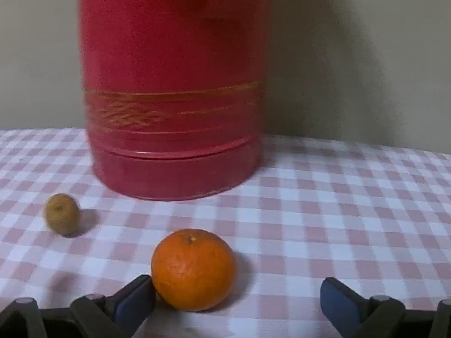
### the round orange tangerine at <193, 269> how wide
Approx. 3.7 centimeters.

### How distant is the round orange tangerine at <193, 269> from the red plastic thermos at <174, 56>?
Approx. 12.4 centimeters.

